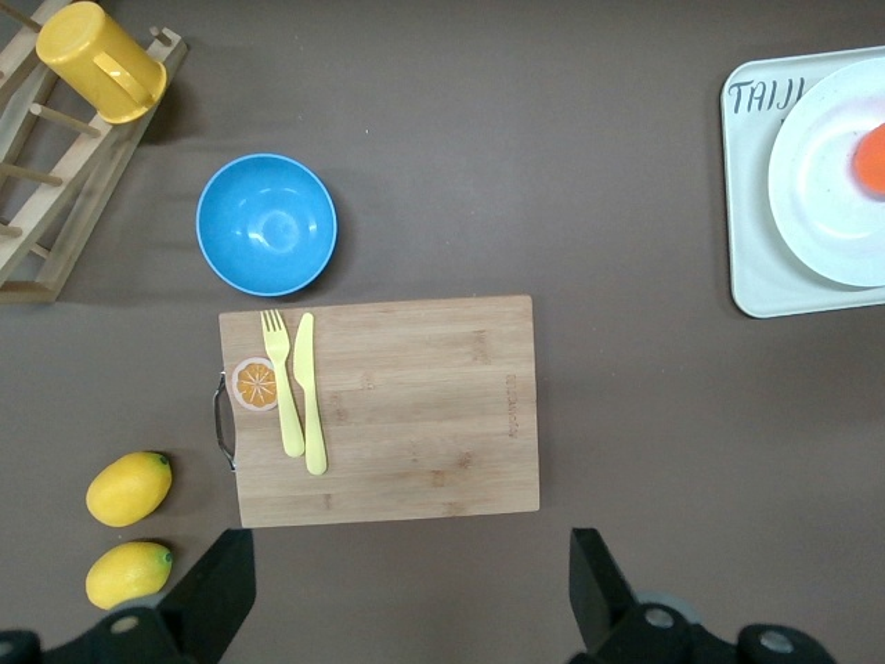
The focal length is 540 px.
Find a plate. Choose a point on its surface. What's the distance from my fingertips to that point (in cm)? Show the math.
Where the fingertips would meet: at (413, 540), depth ≈ 16.4 cm
Plate: at (831, 222), depth ≈ 57.0 cm
Ahead = object depth - fingertip depth = 57.0 - 16.4 = 40.6 cm
Right of the fingertips ≈ 42.4 cm
Down from the fingertips ≈ -18.7 cm
Straight-line distance = √(ahead² + right² + down²) = √(40.6² + 42.4² + (-18.7)²) = 61.6 cm
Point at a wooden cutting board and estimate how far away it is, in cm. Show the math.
Pixel: (425, 381)
Opposite edges: (233, 420), (536, 402)
Apparent size = √((536 - 233)² + (420 - 402)²) = 304 px
True size ≈ 32.5 cm
Depth = focal length · true size / apparent size = 540 · 32.5 / 304 = 57.7 cm
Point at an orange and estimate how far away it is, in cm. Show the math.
Pixel: (253, 386)
Opposite edges: (254, 357), (254, 410)
Apparent size = 410 - 357 = 53 px
True size ≈ 5.6 cm
Depth = focal length · true size / apparent size = 540 · 5.6 / 53 = 57.1 cm
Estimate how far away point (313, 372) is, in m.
0.565
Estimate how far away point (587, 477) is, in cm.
59.7
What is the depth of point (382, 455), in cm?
57.9
